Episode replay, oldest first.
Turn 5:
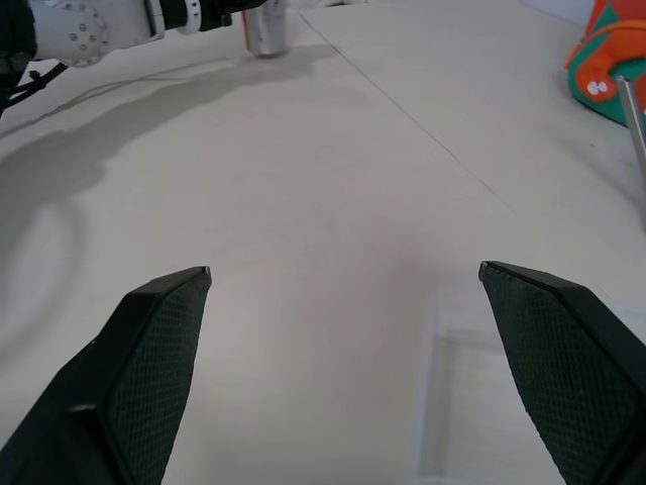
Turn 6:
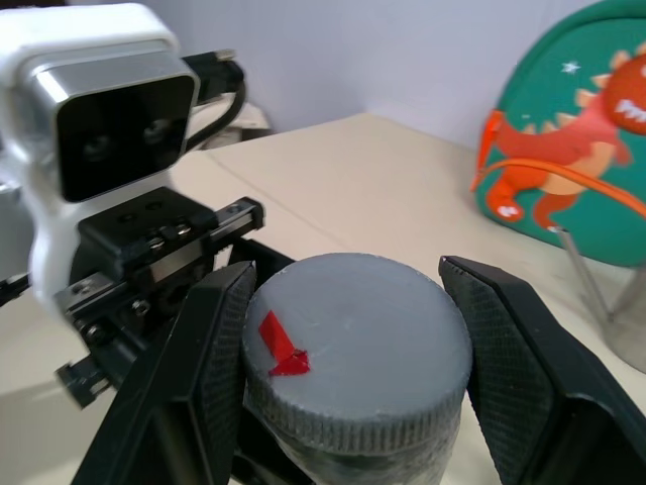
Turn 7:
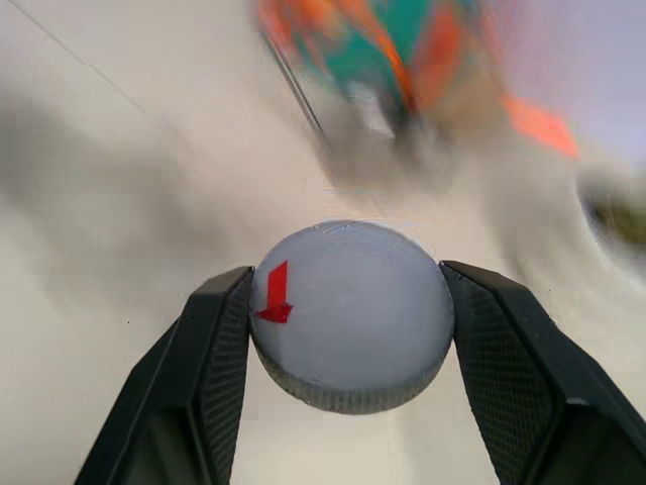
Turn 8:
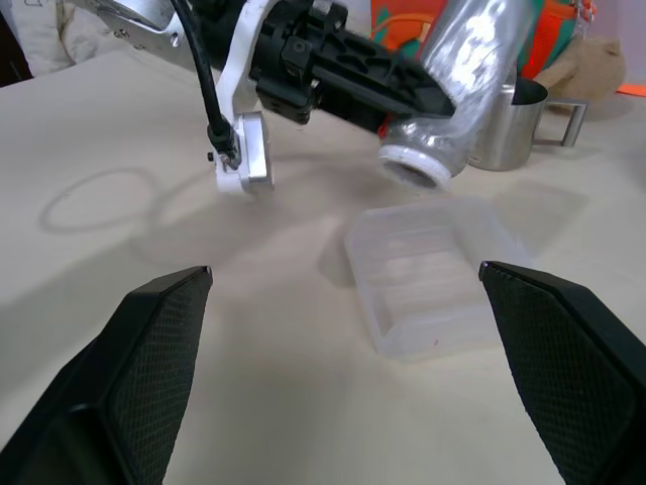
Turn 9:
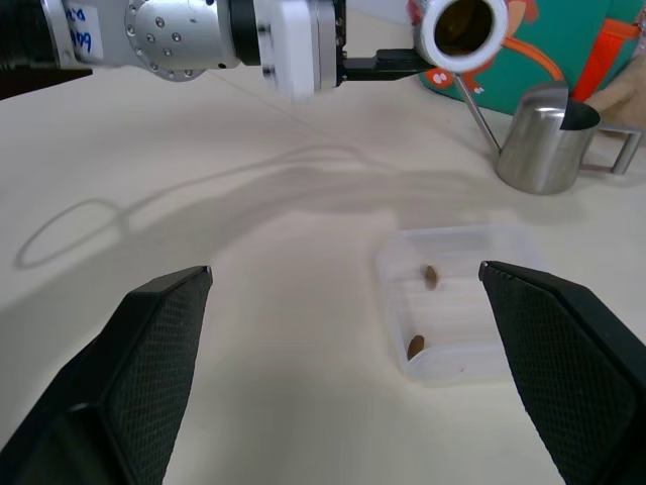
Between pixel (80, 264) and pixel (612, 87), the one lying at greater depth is pixel (612, 87).
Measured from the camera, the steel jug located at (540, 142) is 360mm away.
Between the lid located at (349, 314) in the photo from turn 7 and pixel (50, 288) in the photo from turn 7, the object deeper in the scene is pixel (50, 288) in the photo from turn 7.
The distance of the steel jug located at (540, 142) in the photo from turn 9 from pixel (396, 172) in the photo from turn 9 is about 135mm.
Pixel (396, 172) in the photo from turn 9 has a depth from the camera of 411mm.
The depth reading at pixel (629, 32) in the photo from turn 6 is 390mm.
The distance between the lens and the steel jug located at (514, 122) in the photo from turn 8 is 365mm.
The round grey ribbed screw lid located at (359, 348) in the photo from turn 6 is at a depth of 77mm.
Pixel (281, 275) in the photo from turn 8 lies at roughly 297mm from the camera.
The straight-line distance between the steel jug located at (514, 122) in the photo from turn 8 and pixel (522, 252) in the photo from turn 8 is 136mm.
